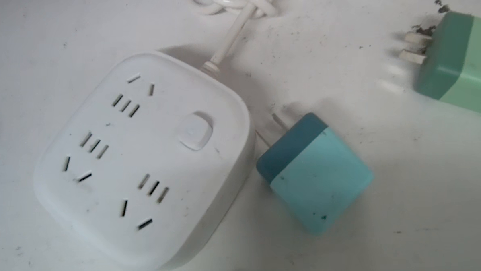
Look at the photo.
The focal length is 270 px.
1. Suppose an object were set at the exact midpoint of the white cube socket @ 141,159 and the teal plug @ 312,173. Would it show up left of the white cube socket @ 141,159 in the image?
no
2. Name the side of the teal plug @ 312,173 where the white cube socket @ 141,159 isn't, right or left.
right
